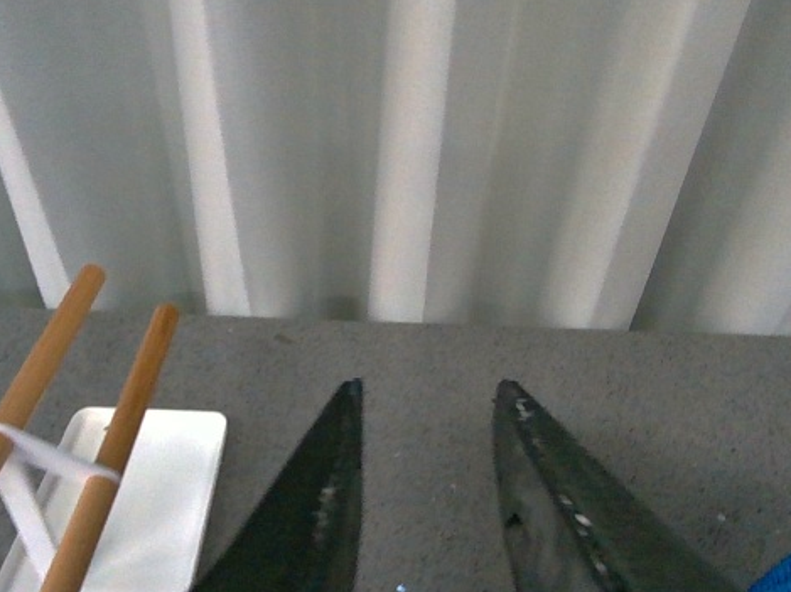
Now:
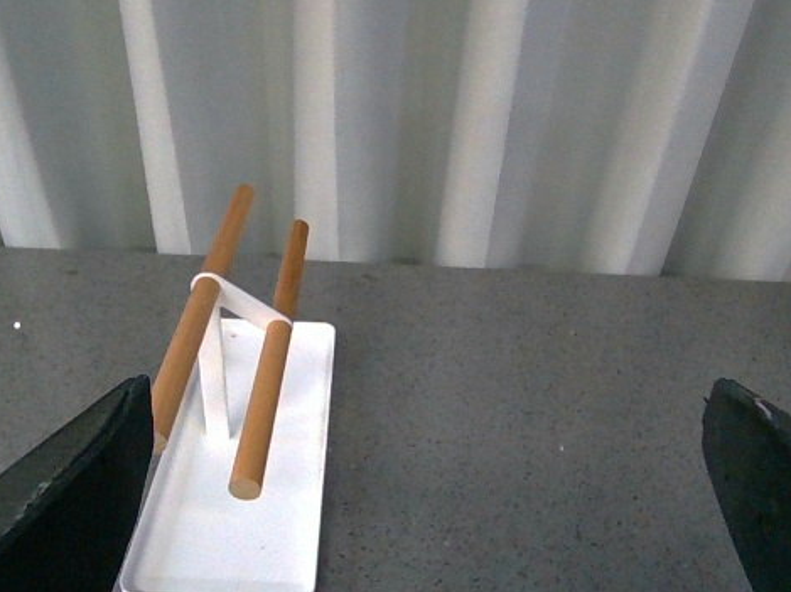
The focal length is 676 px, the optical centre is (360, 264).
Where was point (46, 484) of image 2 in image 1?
on the gripper
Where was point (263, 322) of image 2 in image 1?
[74, 480]
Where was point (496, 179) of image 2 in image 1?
[429, 228]
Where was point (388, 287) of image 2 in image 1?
[305, 352]
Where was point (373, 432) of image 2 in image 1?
hidden
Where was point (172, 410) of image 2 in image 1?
out of view
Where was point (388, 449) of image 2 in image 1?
out of view
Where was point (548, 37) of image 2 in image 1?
[486, 60]
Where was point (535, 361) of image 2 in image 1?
[467, 460]
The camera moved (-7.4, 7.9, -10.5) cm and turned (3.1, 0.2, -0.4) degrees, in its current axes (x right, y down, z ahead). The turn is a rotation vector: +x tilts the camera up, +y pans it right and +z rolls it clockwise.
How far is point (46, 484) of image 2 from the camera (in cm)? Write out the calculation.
Match in image 1: it moves with the camera, so can't triangulate
Depth by eye: about 7.3 cm
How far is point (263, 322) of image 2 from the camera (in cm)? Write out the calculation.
Match in image 1: (74, 480)
Lens distortion: small
Without the rotation = (74, 480) rotated by (-3.1, -0.2, 0.4) degrees = (64, 519)
Disparity in x = 64 - 263 = -199 px
Pixels from centre = 64 - 360 = -296 px
Depth = (focal length * move right - pixels from centre * move ahead) / disparity = (676 * (-7.4) - (-296) * (-10.5)) / (-199) = (-5002.4 - 3108) / (-199) = -8110.4 / (-199) = 40.8 cm
